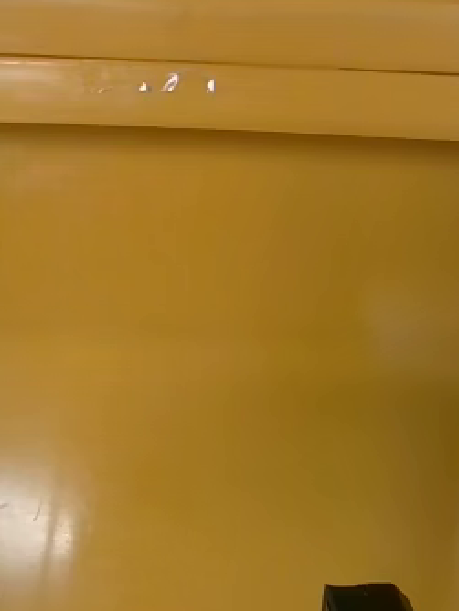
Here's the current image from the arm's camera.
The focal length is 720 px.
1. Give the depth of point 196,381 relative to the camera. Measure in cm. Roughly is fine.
26
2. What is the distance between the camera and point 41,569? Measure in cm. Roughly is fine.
29
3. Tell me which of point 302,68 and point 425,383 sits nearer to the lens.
point 302,68
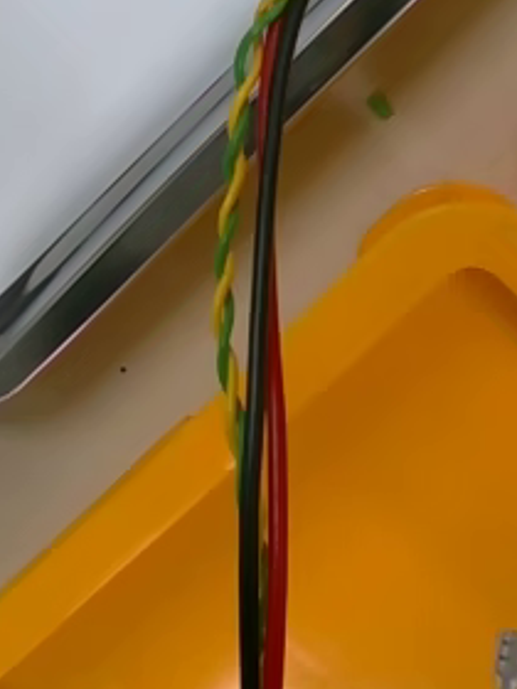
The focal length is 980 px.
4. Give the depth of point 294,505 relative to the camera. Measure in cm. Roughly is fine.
31
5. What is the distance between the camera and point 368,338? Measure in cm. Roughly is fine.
22
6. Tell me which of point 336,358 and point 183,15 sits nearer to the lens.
point 336,358
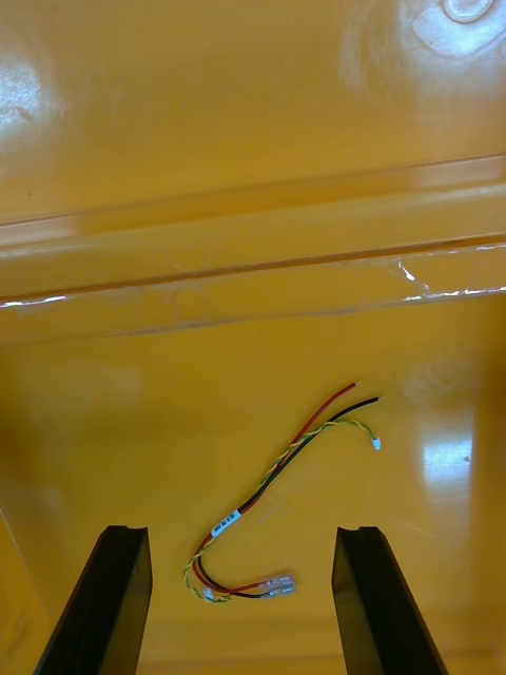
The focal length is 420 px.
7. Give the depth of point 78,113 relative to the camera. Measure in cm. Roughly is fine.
17
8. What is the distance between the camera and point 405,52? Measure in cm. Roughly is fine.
16
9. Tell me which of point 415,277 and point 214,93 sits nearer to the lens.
point 415,277
